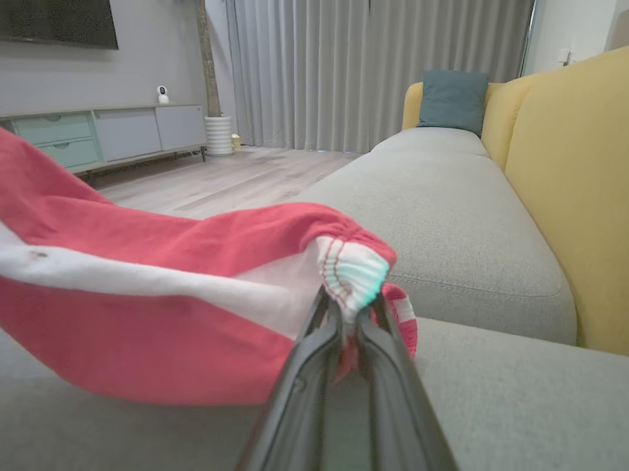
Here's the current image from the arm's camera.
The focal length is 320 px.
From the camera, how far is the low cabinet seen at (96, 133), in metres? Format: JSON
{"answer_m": 2.21}

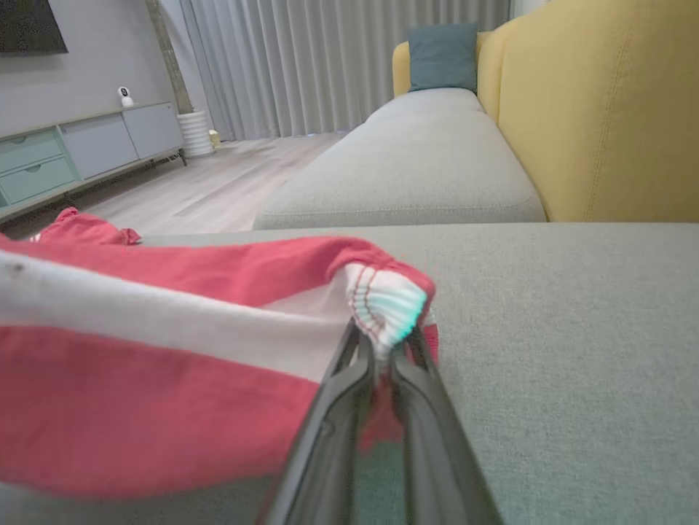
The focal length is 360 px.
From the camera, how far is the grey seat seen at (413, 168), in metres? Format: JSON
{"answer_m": 0.73}

